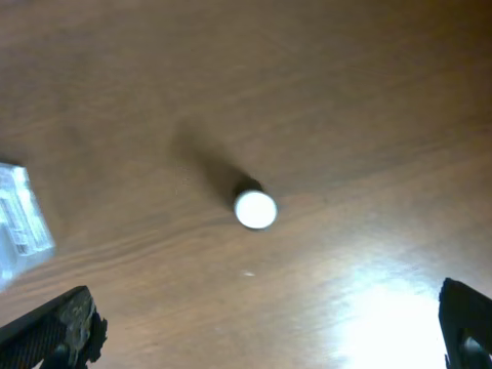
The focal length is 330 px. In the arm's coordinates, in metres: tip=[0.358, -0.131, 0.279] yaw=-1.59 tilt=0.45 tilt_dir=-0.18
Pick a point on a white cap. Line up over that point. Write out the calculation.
White cap: at (254, 206)
Spot straight below the gripper: (235, 218)
Error right in the picture ~ 0.014 m
Error up in the picture ~ 0.020 m
Picture right, in the arm's axes = (cos(yaw), sin(yaw)) = (cos(-1.59), sin(-1.59)) = (-0.019, -1.000)
Picture up, in the arm's axes = (-sin(yaw), cos(yaw)) = (1.000, -0.019)
Move = error right * picture right + error up * picture up = 0.014 * (-0.019, -1.000) + 0.020 * (1.000, -0.019) = (0.020, -0.014) m
Target = tip + move = (0.358, -0.131) + (0.020, -0.014) = (0.378, -0.145) m
Distance to move = sqrt(0.020**2 + (-0.014)**2) = 0.024 m
Lined up already (within 0.02 m)? 0.024 >= 0.02, so no
